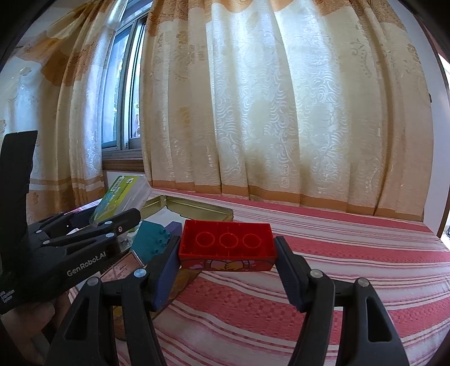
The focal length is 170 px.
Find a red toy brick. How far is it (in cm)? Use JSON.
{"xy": [228, 247], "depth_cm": 10.8}
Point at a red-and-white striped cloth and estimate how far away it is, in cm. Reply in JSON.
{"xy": [347, 263], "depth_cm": 23.0}
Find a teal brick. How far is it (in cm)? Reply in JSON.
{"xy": [152, 239], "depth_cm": 21.8}
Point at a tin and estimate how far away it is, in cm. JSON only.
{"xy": [197, 208], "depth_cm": 37.6}
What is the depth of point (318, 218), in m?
0.403
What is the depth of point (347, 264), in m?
0.227
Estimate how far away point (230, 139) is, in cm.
47.6
